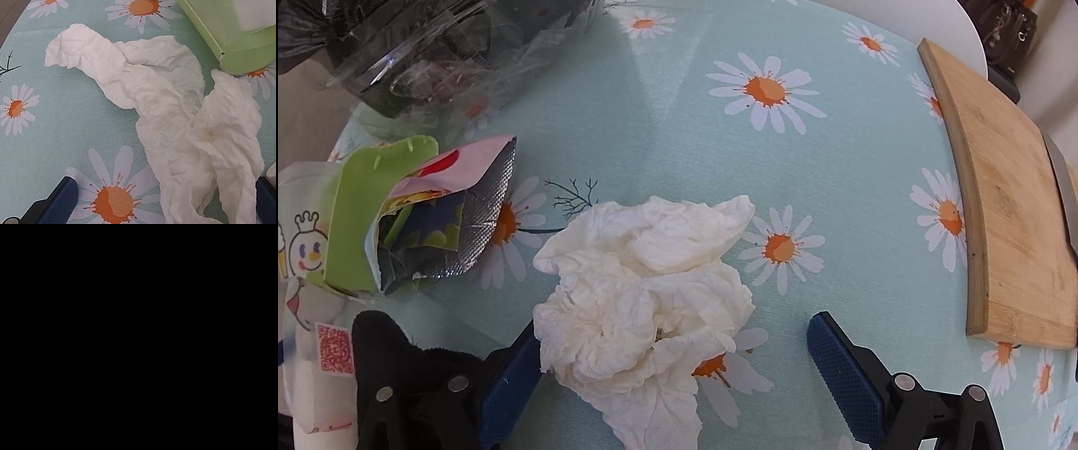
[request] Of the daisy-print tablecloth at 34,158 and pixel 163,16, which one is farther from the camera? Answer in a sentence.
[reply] Pixel 163,16, it's more distant.
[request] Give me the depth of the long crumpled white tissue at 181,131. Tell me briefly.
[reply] Depth: 11.1 cm.
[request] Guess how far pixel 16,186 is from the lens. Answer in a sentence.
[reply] It's roughly 11.9 cm from the lens.
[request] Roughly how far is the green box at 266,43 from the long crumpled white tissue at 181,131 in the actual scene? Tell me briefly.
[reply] About 6.9 cm, straight-line.
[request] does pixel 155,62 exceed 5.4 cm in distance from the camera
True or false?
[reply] True.
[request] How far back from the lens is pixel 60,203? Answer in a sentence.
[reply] I'd estimate 9.1 cm.
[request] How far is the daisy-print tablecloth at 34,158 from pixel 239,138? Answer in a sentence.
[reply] I'd say 12.2 cm.
